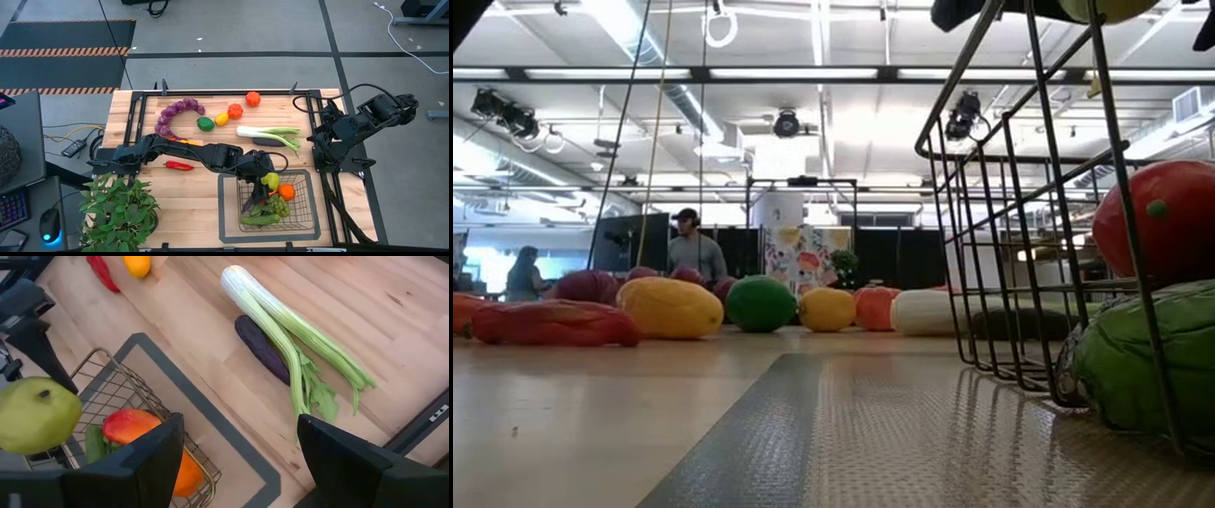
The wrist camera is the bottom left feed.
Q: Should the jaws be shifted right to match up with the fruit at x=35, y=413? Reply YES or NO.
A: NO
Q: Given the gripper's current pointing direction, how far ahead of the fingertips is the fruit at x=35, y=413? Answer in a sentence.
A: The gripper's remaining advance to be level with the fruit at x=35, y=413 is 3.5 in.
